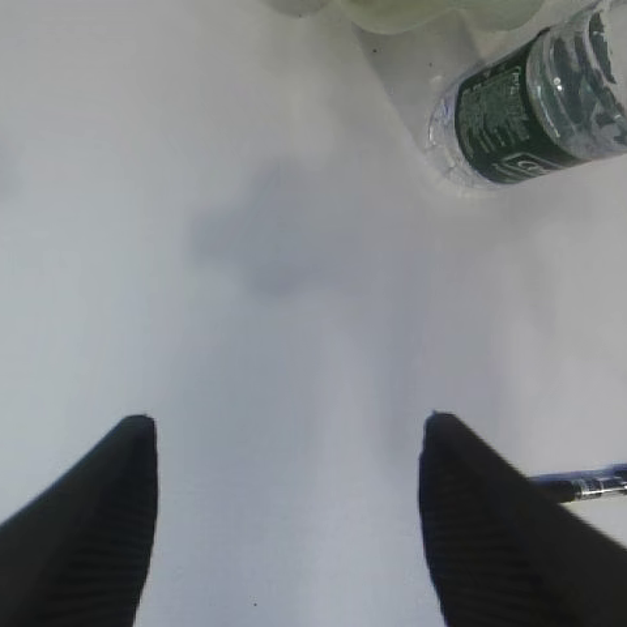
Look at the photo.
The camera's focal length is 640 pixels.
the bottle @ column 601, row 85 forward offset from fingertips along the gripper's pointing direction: 15.2 centimeters
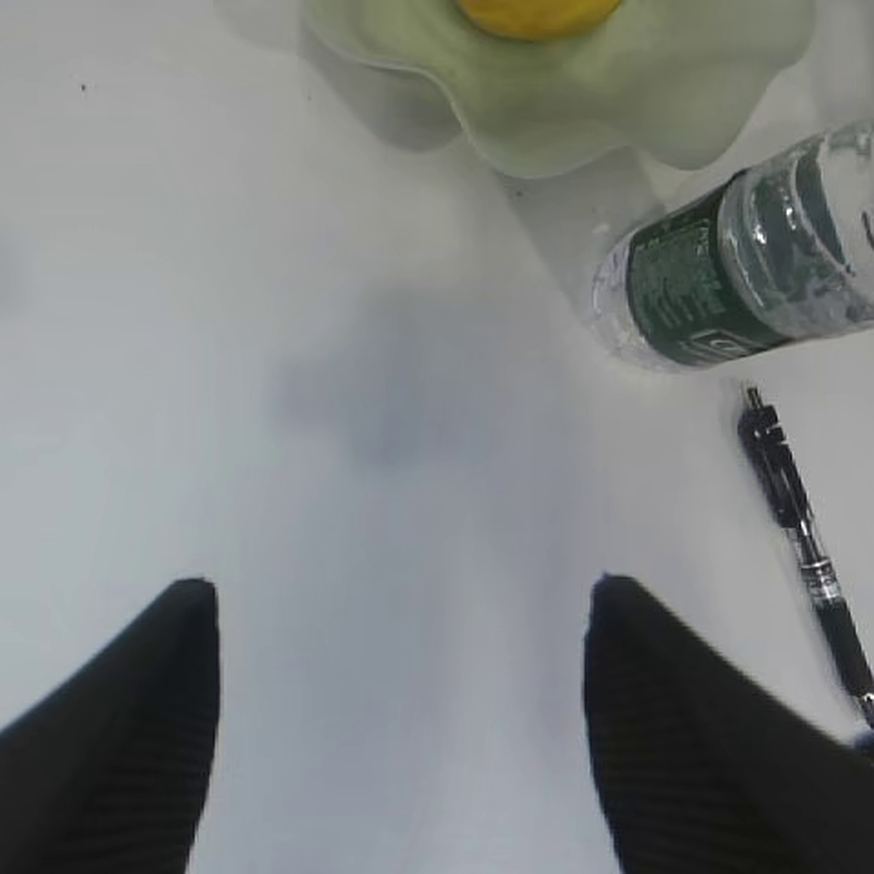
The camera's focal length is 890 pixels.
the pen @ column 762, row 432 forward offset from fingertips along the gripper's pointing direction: 23.8 centimeters
